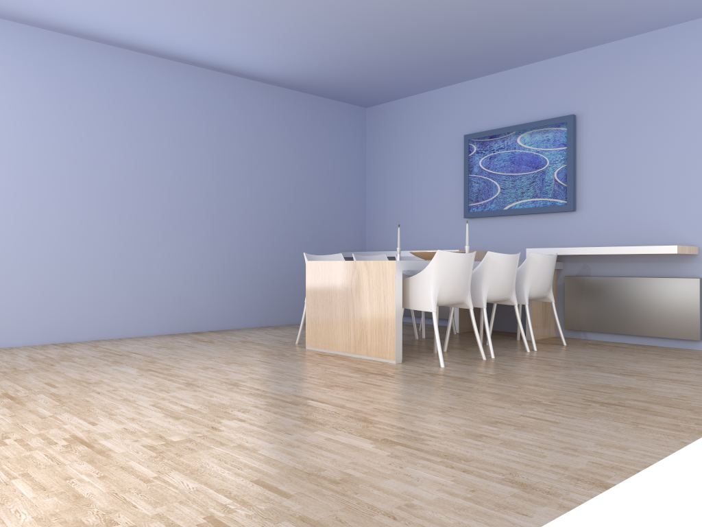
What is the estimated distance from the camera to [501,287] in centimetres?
468

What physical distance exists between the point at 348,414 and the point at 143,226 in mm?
3733

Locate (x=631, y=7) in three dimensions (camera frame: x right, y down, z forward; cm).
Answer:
(219, -199, 473)

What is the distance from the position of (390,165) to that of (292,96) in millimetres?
1452

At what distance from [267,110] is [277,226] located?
4.24 feet

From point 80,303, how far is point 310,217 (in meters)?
2.78

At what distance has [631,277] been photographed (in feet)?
17.3

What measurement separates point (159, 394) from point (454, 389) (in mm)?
1591

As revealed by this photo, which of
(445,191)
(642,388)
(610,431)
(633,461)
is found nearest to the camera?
(633,461)

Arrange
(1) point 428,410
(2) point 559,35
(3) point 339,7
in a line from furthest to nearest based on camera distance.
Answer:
(2) point 559,35 > (3) point 339,7 > (1) point 428,410

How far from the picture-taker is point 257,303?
6.68m

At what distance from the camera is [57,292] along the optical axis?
17.3 feet

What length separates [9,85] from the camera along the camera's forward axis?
503 cm

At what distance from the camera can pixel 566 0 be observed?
4.62m

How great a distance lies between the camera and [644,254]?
5.26 meters

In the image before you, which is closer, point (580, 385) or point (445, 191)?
point (580, 385)

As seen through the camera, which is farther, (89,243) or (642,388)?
(89,243)

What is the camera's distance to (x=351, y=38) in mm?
5392

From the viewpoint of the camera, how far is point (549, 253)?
213 inches

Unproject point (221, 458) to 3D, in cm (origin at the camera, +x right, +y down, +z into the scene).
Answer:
(-46, 69, 216)

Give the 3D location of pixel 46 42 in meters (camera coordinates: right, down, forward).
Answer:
(-2.61, -1.89, 5.22)

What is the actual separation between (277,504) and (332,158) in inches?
236
